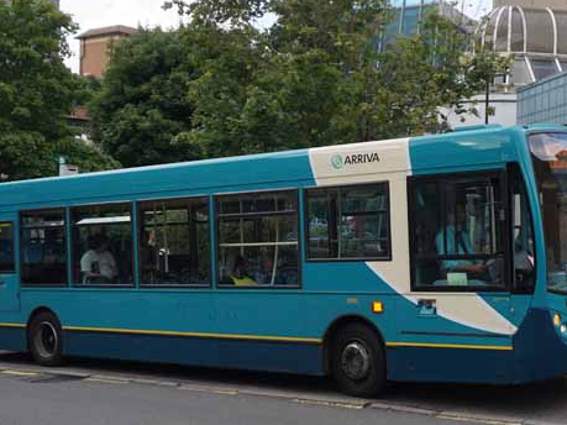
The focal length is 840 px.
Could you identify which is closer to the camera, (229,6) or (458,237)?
(458,237)

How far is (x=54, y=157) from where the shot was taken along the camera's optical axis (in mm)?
24854

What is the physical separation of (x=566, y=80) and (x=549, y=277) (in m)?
13.6

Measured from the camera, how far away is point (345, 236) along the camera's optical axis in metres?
9.33

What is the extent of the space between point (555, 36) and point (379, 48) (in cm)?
1377

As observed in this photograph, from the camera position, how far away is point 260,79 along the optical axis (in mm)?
16187

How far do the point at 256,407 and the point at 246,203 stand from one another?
8.29ft

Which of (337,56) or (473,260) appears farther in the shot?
(337,56)

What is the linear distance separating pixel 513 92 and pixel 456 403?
22.4m

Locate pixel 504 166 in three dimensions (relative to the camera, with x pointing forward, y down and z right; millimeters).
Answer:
(8102, -451, 2151)

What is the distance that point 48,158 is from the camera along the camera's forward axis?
24.6 m

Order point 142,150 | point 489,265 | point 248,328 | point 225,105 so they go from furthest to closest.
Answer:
point 142,150
point 225,105
point 248,328
point 489,265

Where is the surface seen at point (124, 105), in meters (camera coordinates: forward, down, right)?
(34.97, -4.41, -6.57)

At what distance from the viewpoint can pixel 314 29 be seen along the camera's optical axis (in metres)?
16.4

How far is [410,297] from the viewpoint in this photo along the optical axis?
8703 mm

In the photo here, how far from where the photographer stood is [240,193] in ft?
33.9

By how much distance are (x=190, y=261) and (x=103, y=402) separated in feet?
7.02

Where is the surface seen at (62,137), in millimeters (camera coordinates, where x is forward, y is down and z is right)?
(25238, -2222, -6564)

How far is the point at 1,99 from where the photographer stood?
78.6ft

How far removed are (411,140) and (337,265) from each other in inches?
63.7

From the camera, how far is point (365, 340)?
912 cm

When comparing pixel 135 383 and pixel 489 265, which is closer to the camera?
pixel 489 265

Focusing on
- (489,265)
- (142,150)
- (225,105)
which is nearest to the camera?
(489,265)
